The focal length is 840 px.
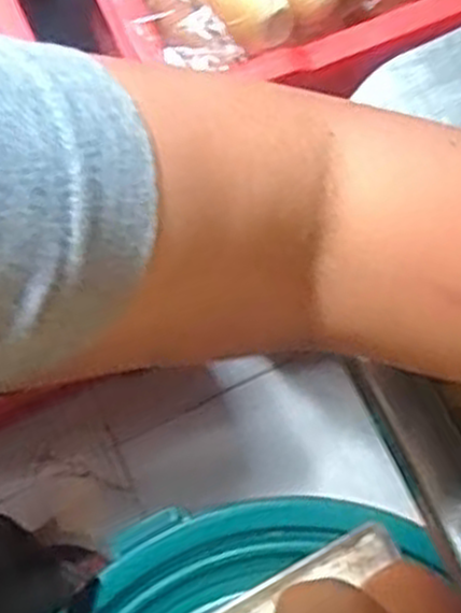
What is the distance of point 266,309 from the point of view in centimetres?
23.0

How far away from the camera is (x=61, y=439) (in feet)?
3.919

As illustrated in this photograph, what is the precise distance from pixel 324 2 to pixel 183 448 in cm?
79.3

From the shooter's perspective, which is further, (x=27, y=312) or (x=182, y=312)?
(x=182, y=312)

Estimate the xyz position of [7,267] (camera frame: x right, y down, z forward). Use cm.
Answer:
(-4.3, -0.8, 17.0)

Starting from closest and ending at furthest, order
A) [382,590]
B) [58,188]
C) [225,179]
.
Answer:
[58,188]
[225,179]
[382,590]

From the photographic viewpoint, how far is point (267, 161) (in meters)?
0.212

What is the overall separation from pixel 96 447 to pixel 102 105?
1.049 meters

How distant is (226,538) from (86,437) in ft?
1.879

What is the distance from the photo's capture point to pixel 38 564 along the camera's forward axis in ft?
3.325

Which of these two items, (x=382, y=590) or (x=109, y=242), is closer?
(x=109, y=242)

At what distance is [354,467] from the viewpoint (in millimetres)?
1181

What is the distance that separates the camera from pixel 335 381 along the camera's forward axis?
46.37 inches

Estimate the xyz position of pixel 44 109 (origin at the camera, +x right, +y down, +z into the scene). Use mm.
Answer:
(-38, -41, 175)

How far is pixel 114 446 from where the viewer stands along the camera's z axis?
1.199 meters

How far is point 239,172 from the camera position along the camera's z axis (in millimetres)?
206

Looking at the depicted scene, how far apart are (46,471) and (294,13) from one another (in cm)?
80.0

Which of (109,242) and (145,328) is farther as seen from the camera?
(145,328)

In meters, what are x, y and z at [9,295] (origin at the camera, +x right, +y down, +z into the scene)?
(-0.044, -0.003, 0.175)

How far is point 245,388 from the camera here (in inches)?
46.69

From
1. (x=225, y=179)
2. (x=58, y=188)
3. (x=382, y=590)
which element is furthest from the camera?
(x=382, y=590)

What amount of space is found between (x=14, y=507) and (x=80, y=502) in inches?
3.23

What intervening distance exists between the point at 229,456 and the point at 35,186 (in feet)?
3.469
